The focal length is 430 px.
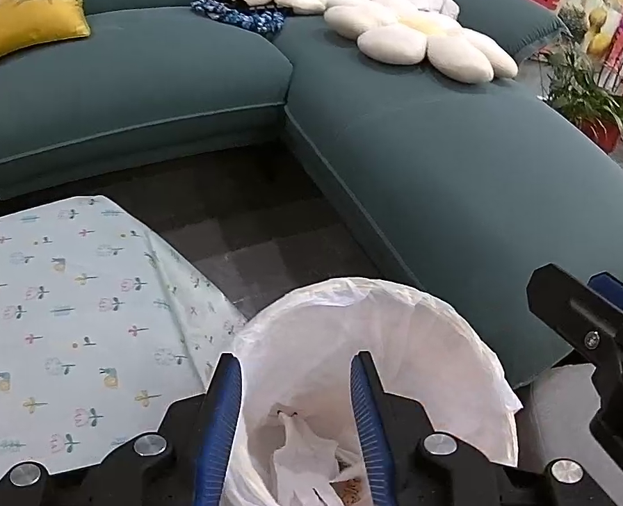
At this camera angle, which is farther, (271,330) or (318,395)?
(318,395)

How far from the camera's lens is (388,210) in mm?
690

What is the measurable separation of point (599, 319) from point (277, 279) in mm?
889

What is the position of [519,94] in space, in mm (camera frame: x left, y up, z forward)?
(-541, 406, 963)

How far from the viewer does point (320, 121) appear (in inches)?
32.37

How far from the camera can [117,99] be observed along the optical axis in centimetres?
73.2

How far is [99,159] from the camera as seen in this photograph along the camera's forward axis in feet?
2.57

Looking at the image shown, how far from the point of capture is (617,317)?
0.11 metres

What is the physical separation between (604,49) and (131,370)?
9.266 feet

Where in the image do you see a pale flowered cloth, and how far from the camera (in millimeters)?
(15, 302), 333 millimeters

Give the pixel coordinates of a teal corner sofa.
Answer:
(154,79)

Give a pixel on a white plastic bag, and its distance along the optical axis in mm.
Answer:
[432, 315], 400 mm

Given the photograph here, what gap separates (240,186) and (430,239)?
2.234ft

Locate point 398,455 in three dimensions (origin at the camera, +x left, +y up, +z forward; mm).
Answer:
(-18, -40, 78)

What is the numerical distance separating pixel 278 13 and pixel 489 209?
32.13 inches

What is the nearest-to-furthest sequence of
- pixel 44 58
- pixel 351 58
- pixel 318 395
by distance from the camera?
pixel 318 395
pixel 44 58
pixel 351 58

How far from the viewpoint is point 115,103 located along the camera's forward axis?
2.401ft

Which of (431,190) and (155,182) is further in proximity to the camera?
(155,182)

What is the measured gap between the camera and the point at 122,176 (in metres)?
1.10

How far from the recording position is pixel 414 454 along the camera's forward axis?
77 mm
